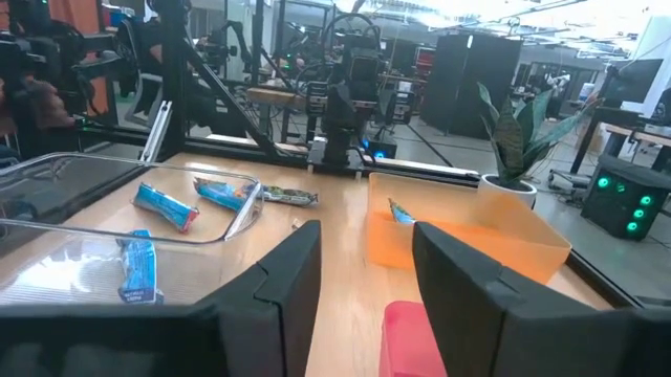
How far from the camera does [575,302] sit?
61 mm

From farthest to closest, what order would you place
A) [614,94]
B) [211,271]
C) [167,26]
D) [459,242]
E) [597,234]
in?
[614,94] > [597,234] > [167,26] > [211,271] > [459,242]

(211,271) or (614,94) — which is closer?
(211,271)

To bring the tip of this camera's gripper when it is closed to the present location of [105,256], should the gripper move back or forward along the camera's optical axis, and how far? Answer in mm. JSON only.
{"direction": "forward", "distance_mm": 174}

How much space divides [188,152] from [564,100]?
4408 mm

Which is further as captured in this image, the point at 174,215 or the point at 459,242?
the point at 174,215

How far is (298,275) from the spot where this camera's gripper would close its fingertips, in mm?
41

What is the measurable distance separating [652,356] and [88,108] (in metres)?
0.941

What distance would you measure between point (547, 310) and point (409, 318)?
9.48 inches

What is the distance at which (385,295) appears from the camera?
388 millimetres

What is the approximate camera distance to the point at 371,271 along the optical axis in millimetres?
429

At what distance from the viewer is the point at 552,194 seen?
3.128 metres

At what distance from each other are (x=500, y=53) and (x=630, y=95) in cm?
160.9

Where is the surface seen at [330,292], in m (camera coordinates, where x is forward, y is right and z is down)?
(0.381, -0.003, 0.116)

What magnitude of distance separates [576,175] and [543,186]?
287 mm

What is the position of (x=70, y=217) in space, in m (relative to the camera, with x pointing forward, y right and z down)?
(0.450, -0.351, 0.037)

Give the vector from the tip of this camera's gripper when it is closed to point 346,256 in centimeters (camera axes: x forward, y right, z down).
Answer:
(34.6, 0.7, 7.1)

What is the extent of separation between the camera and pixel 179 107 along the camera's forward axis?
724mm

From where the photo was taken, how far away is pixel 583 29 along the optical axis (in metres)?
3.868

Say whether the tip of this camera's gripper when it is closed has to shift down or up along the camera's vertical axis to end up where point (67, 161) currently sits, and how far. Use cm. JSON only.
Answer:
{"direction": "up", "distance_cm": 5.1}

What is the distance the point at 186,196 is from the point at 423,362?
0.436 meters

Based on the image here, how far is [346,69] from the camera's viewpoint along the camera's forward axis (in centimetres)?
59.4

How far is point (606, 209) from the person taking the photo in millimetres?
2478

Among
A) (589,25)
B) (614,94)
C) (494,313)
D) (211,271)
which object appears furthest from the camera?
(589,25)

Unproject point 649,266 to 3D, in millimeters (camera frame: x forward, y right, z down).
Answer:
(2044, 1919, 469)

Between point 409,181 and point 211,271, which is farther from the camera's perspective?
point 409,181

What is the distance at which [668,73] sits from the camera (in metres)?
2.443
